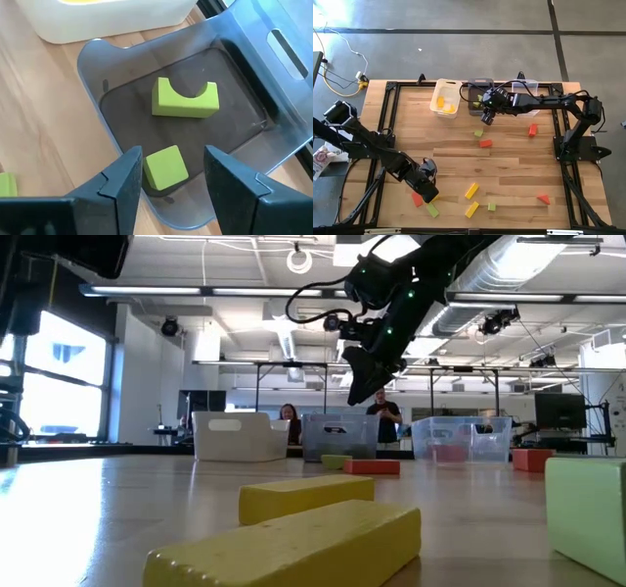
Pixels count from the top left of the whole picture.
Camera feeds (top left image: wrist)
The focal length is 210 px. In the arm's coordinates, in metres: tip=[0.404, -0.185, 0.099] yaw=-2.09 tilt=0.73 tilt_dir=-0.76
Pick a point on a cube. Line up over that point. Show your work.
Cube: pixel (166, 168)
Spot straight below the gripper: (149, 170)
Gap right in the picture ≈ 0.015 m
Gap up in the picture ≈ 0.003 m
Picture right, in the arm's axes = (cos(yaw), sin(yaw)) = (cos(-2.09), sin(-2.09)) = (-0.496, -0.868)
Picture up, in the arm's axes = (-sin(yaw), cos(yaw)) = (0.868, -0.496)
Move = gap right × picture right + gap up × picture up = 0.015 × (-0.496, -0.868) + 0.003 × (0.868, -0.496) = (-0.005, -0.015) m
Target = tip + move = (0.404, -0.185) + (-0.005, -0.015) = (0.399, -0.200) m
Length of the move = √((-0.005)² + (-0.015)²) = 0.016 m
Already lined up (within 0.02 m)? 0.016 < 0.02, so yes
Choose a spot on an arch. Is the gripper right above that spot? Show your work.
Arch: pixel (184, 100)
Spot straight below the gripper: (149, 170)
Gap right in the picture ≈ 0.032 m
Gap up in the picture ≈ 0.065 m
Picture right, in the arm's axes = (cos(yaw), sin(yaw)) = (cos(-2.09), sin(-2.09)) = (-0.496, -0.868)
Picture up, in the arm's axes = (-sin(yaw), cos(yaw)) = (0.868, -0.496)
Move = gap right × picture right + gap up × picture up = 0.032 × (-0.496, -0.868) + 0.065 × (0.868, -0.496) = (0.041, -0.060) m
Target = tip + move = (0.404, -0.185) + (0.041, -0.060) = (0.445, -0.245) m
Length of the move = √(0.041² + (-0.060)²) = 0.073 m
Lined up (within 0.02 m)? 0.073 ≥ 0.02, so no
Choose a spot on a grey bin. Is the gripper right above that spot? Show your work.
Grey bin: pixel (249, 72)
Spot straight below the gripper: (149, 170)
Gap right in the picture ≈ 0.125 m
Gap up in the picture ≈ 0.121 m
Picture right, in the arm's axes = (cos(yaw), sin(yaw)) = (cos(-2.09), sin(-2.09)) = (-0.496, -0.868)
Picture up, in the arm's axes = (-sin(yaw), cos(yaw)) = (0.868, -0.496)
Move = gap right × picture right + gap up × picture up = 0.125 × (-0.496, -0.868) + 0.121 × (0.868, -0.496) = (0.043, -0.169) m
Target = tip + move = (0.404, -0.185) + (0.043, -0.169) = (0.447, -0.354) m
Length of the move = √(0.043² + (-0.169)²) = 0.174 m
Lined up (within 0.02 m)? 0.174 ≥ 0.02, so no
